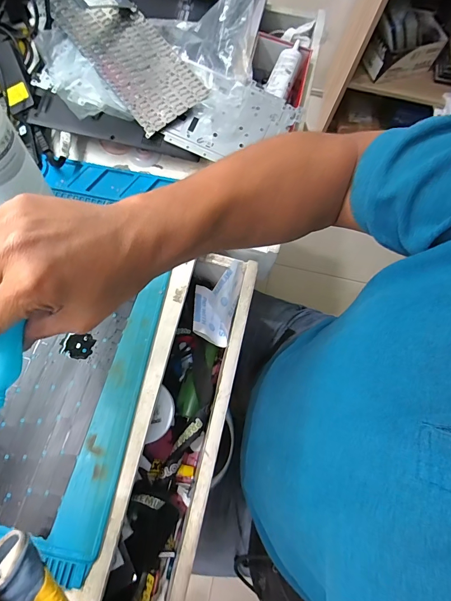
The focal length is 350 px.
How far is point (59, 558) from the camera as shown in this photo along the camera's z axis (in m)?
0.314

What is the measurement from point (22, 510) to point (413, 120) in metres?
1.535

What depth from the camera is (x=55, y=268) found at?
7.71 inches

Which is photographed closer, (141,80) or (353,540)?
(353,540)

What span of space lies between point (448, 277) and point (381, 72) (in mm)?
1061

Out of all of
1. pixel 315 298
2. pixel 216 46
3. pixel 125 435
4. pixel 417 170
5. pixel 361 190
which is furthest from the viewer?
pixel 315 298

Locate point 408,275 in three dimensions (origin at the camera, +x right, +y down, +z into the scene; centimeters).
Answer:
(15.3, -2.0, 30.5)

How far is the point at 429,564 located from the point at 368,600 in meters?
0.058

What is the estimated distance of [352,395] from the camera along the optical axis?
11.60 inches

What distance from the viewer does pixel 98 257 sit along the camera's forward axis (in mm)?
214

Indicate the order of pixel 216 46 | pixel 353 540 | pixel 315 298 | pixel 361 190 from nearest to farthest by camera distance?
pixel 353 540 < pixel 361 190 < pixel 216 46 < pixel 315 298

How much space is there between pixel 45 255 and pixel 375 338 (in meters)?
0.257

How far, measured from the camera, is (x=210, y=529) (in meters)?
0.499

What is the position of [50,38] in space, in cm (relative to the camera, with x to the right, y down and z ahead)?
(-24.4, -36.1, 47.9)

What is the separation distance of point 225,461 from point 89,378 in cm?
20.2

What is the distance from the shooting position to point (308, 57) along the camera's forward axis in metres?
0.596

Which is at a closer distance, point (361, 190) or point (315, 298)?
point (361, 190)

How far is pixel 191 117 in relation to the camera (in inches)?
18.71

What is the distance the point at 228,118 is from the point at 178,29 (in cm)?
15.5

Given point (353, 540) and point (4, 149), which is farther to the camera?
point (4, 149)

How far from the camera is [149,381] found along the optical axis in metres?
0.385

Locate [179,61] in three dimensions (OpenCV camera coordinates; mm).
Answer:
(-65, -323, 480)

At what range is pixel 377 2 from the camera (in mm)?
934
